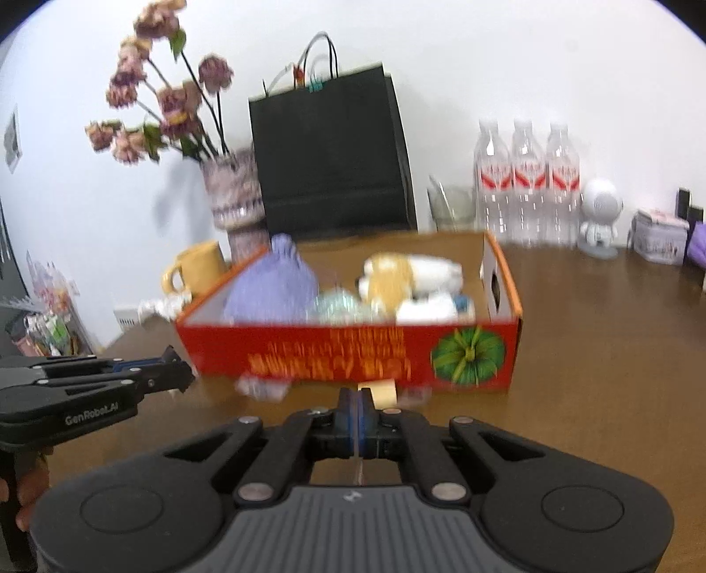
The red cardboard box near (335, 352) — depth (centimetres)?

27.0 centimetres, roughly.

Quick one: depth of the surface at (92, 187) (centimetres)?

The surface at (92, 187) sits about 82.0 centimetres away.

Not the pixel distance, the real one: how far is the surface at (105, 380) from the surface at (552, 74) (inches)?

It comes to 27.5 inches.

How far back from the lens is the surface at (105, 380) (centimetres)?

Estimated at 13.4 centimetres.

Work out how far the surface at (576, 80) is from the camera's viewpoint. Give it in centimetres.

I'd estimate 36.0 centimetres.

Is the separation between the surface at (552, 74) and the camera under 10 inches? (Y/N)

N.

